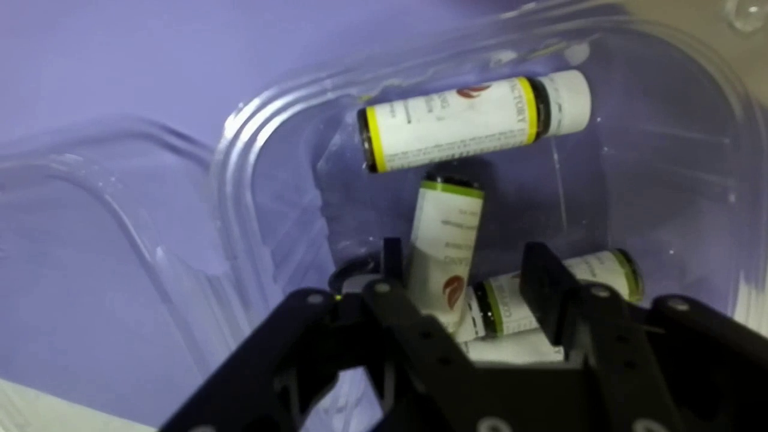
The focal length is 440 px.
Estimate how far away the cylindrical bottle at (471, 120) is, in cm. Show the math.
True size ~ 7.8 cm
Endpoints: (362, 142), (590, 97)
Size in the image = sqrt((590 - 362)**2 + (142 - 97)**2) = 232 px
Depth = focal length * true size / size in the image = 440 * 7.8 / 232 = 14.8 cm
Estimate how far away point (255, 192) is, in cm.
17.5
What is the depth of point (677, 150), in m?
0.18
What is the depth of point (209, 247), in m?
0.18
